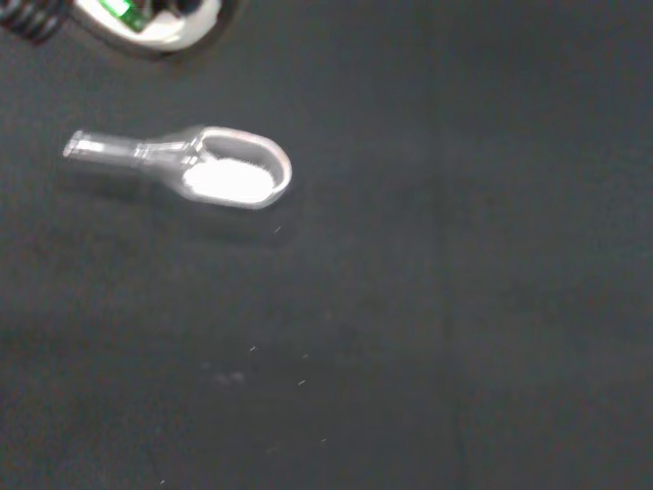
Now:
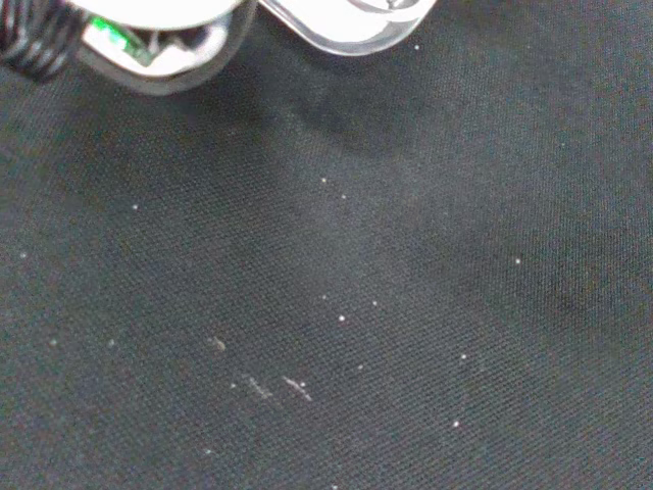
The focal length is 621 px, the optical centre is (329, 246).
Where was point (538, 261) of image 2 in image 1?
[335, 315]
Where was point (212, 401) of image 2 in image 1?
[203, 387]
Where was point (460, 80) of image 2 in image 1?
[298, 240]
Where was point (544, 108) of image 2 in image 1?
[338, 246]
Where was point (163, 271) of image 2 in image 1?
[179, 342]
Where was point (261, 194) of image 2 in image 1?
[214, 306]
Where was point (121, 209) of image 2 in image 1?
[160, 321]
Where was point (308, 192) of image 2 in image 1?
[233, 302]
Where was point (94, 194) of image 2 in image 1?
[149, 317]
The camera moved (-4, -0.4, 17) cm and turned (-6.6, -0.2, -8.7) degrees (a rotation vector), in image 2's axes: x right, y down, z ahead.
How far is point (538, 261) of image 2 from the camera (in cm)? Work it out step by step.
In image 1: (335, 315)
Lens distortion: small
Without the rotation = (335, 315) rotated by (6.6, 0.2, 8.7) degrees = (332, 244)
Parallax in x = 332 − 538 = -206 px
Pixels from centre = 332 − 329 = 3 px
Depth = (focal length × move right − pixels from centre × move ahead) ÷ parallax = (621 × (-4) − 3 × 17) ÷ (-206) = (-2484 − 51) ÷ (-206) = -2535 ÷ (-206) = 12.3 cm
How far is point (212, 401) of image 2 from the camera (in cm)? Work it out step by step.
In image 1: (203, 387)
Lens distortion: small
Without the rotation = (203, 387) rotated by (6.6, 0.2, 8.7) degrees = (193, 294)
Parallax in y = 294 − 401 = -107 px
Pixels from centre = 294 − 246 = 48 px
Depth = (focal length × move down − pixels from centre × move ahead) ÷ parallax = (621 × (-0.4) − 48 × 17) ÷ (-107) = (-248.4 − 816) ÷ (-107) = -1064.4 ÷ (-107) = 9.9 cm
